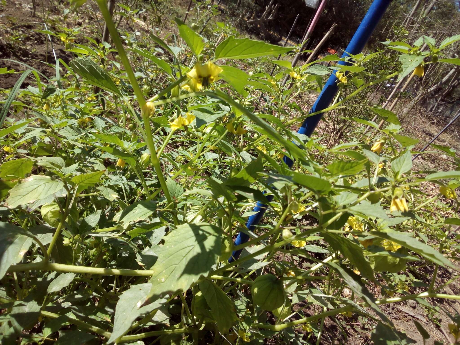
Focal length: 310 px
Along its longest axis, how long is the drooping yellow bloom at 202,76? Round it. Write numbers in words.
Three centimetres.
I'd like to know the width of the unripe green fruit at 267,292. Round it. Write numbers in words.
Three centimetres.
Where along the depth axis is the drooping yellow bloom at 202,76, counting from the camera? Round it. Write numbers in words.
Twenty-four centimetres.
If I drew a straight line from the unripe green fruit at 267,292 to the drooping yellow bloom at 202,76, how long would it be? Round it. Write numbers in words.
Twenty centimetres.
